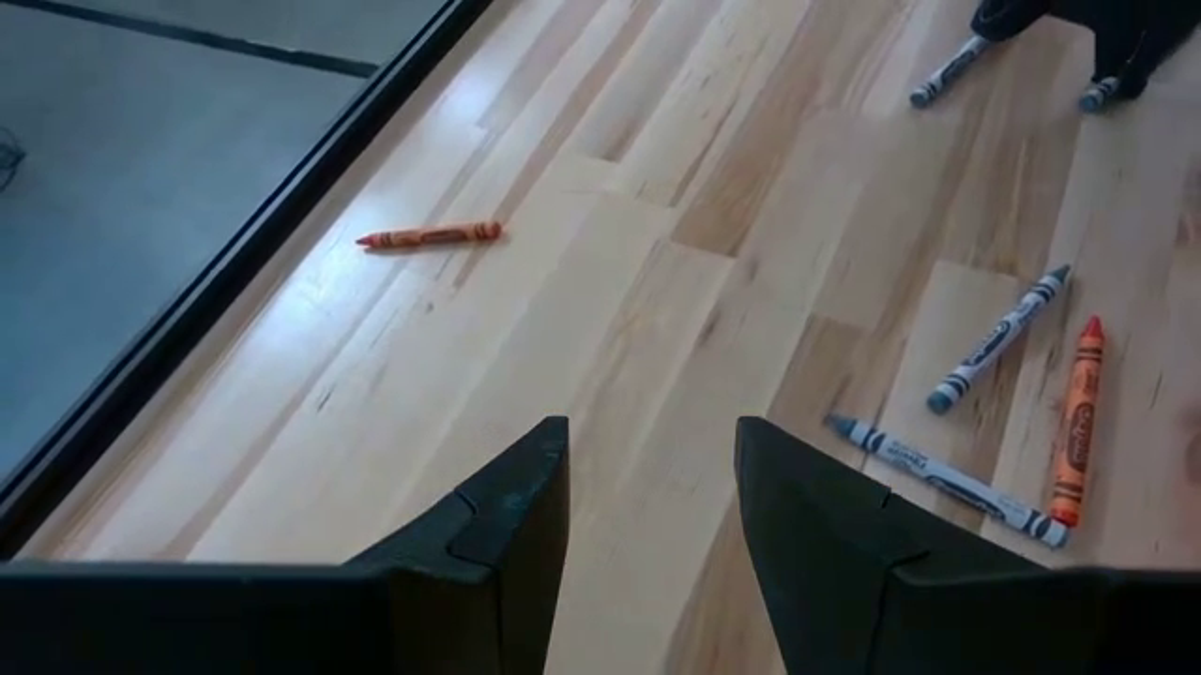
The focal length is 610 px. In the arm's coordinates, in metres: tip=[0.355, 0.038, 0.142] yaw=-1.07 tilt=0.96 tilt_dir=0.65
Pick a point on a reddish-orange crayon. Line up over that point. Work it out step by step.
Reddish-orange crayon: at (1074, 441)
Going straight down, the gripper lands at: (714, 607)
Error right in the picture ≈ 0.141 m
Error up in the picture ≈ 0.050 m
Picture right, in the arm's axes = (cos(yaw), sin(yaw)) = (cos(-1.07), sin(-1.07)) = (0.480, -0.877)
Picture up, in the arm's axes = (-sin(yaw), cos(yaw)) = (0.877, 0.480)
Move = error right * picture right + error up * picture up = 0.141 * (0.480, -0.877) + 0.050 * (0.877, 0.480) = (0.112, -0.100) m
Target = tip + move = (0.355, 0.038) + (0.112, -0.100) = (0.467, -0.062) m
Distance to move = sqrt(0.112^2 + (-0.100)^2) = 0.150 m
Already lined up (within 0.02 m)? 0.150 >= 0.02, so no
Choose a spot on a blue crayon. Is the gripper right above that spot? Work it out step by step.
Blue crayon: at (952, 387)
Going straight down, the gripper lands at: (714, 607)
Error right in the picture ≈ 0.105 m
Error up in the picture ≈ 0.078 m
Picture right, in the arm's axes = (cos(yaw), sin(yaw)) = (cos(-1.07), sin(-1.07)) = (0.480, -0.877)
Picture up, in the arm's axes = (-sin(yaw), cos(yaw)) = (0.877, 0.480)
Move = error right * picture right + error up * picture up = 0.105 * (0.480, -0.877) + 0.078 * (0.877, 0.480) = (0.119, -0.055) m
Target = tip + move = (0.355, 0.038) + (0.119, -0.055) = (0.474, -0.017) m
Distance to move = sqrt(0.119^2 + (-0.055)^2) = 0.131 m
Lined up (within 0.02 m)? 0.131 >= 0.02, so no
